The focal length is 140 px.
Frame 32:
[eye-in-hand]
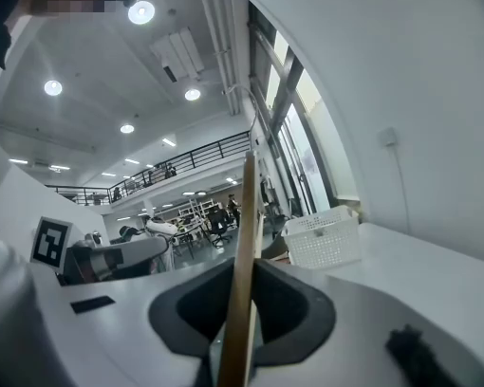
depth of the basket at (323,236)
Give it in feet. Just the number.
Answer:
1.8
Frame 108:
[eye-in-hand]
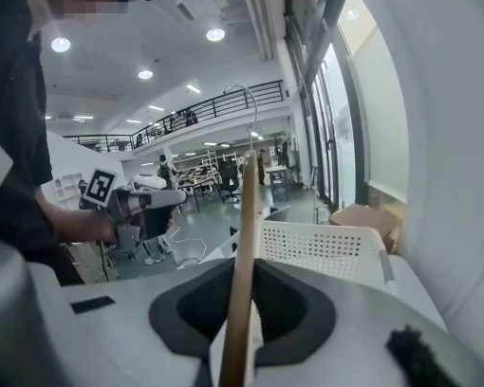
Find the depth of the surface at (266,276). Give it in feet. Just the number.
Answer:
0.3
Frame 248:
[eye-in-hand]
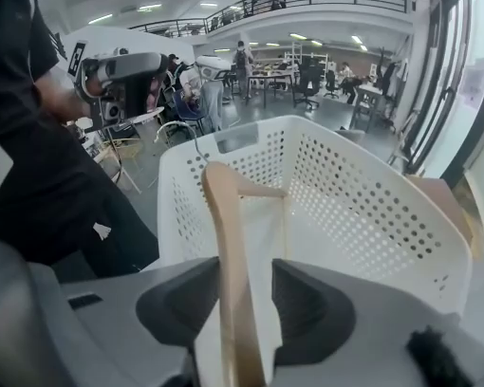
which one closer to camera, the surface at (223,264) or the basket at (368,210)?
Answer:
surface at (223,264)
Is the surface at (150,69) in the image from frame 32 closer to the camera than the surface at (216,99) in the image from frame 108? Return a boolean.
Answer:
True
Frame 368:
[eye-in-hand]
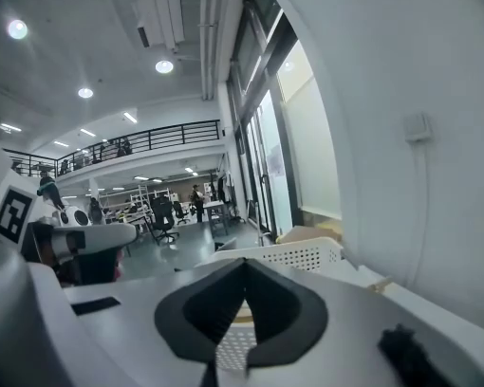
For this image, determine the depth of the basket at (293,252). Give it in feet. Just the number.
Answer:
1.3
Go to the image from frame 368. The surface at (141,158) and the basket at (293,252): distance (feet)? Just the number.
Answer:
17.8
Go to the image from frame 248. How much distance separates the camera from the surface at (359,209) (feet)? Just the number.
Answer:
0.6
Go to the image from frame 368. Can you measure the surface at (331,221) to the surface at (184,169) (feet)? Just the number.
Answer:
15.5
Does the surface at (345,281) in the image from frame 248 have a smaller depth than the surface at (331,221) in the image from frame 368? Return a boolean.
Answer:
True
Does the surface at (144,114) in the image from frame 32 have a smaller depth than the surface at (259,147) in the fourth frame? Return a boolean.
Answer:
False
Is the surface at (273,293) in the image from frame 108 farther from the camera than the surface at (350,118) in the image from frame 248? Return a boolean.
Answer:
False
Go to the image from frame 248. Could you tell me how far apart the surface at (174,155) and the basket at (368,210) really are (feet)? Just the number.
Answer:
1.1
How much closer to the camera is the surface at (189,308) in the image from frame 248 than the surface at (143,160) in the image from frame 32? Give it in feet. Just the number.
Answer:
18.2
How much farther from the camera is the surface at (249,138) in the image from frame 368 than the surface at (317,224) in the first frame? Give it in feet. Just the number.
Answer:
7.7
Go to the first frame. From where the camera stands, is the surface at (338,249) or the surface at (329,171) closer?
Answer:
surface at (338,249)
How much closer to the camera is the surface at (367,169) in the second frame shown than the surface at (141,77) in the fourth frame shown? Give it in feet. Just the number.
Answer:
7.4
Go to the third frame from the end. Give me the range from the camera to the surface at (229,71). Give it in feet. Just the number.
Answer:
13.7
